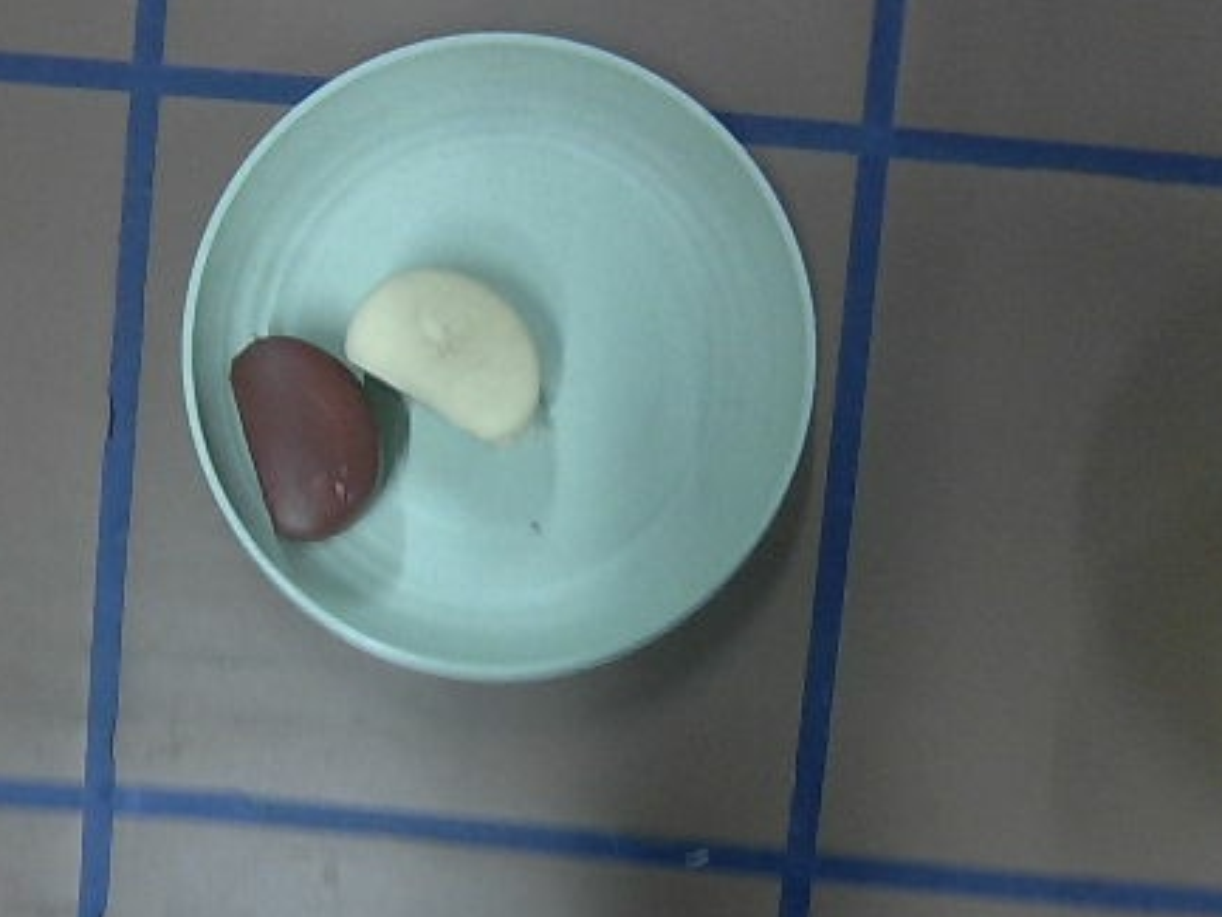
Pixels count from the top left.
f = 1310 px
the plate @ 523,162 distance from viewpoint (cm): 43
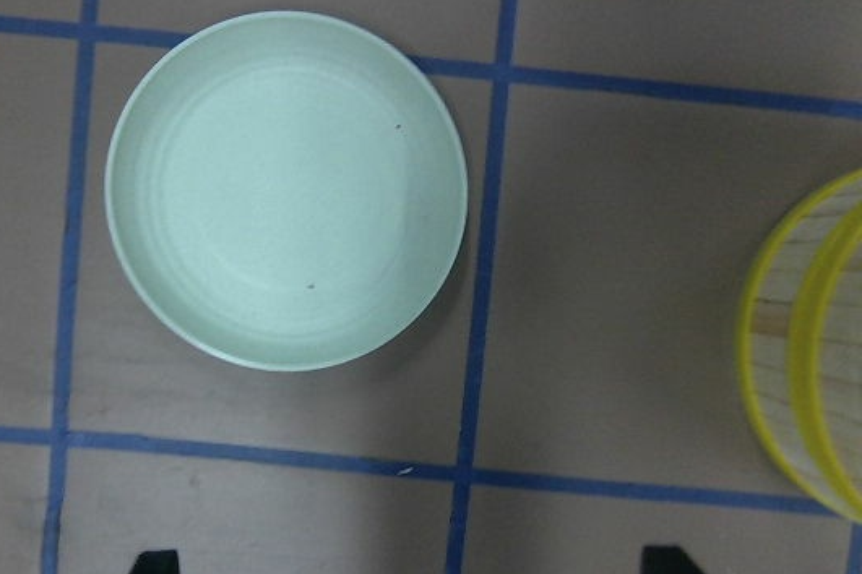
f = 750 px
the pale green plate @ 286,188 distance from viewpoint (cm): 44
